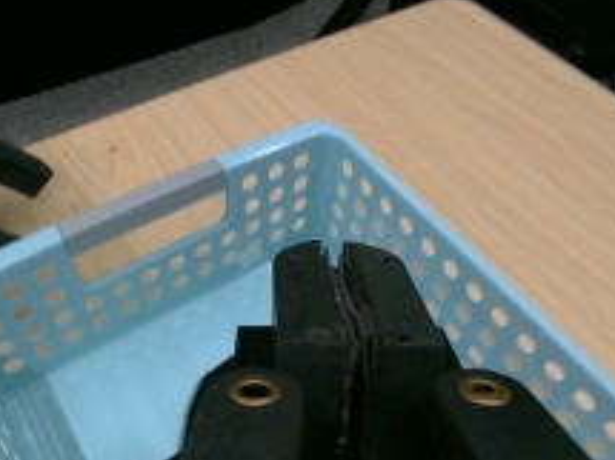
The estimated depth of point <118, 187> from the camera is 39.7 cm.
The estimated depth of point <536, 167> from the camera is 42.9 cm.
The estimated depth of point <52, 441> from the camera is 28.2 cm.
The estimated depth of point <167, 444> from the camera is 28.5 cm.
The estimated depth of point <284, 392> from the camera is 7.1 cm.
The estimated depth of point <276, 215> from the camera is 33.4 cm.
